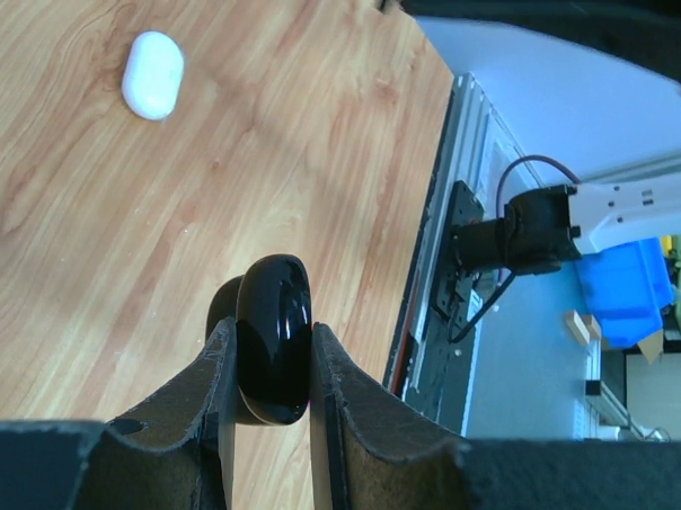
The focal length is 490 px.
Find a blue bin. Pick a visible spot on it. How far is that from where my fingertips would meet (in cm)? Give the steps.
Where the fingertips would meet: pixel (277, 332), depth ≈ 14.9 cm
Blue bin: pixel (622, 275), depth ≈ 87.5 cm
Forward = object depth - fingertip depth = 87.5 - 14.9 = 72.6 cm
Right of the fingertips ≈ 61.9 cm
Down from the fingertips ≈ -1.7 cm
Distance = √(forward² + right² + down²) = √(72.6² + 61.9² + (-1.7)²) = 95.4 cm
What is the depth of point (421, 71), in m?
0.650
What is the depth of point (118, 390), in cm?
31.6
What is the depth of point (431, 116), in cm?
65.1
